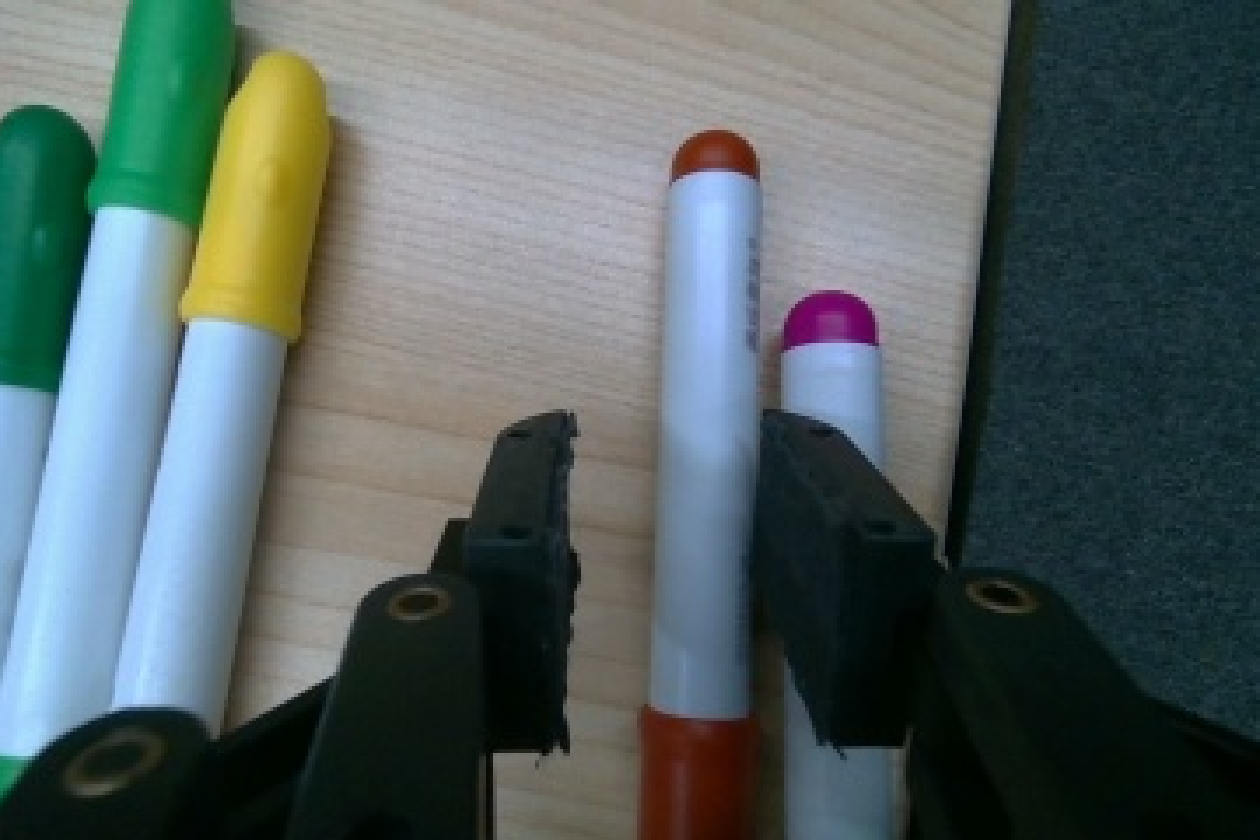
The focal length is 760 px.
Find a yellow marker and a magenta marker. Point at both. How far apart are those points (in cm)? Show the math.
Yellow marker: at (243, 299), depth ~ 11.5 cm
Magenta marker: at (834, 778), depth ~ 8.6 cm
Offset across the image ~ 10.0 cm
Depth offset = 11.5 - 8.6 = 2.9 cm
Total distance = sqrt(offset across the image**2 + depth offset**2) = sqrt(10.0**2 + 2.9**2) = 10.4 cm
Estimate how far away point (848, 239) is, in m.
0.132
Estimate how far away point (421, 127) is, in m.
0.136
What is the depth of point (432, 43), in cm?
13.9
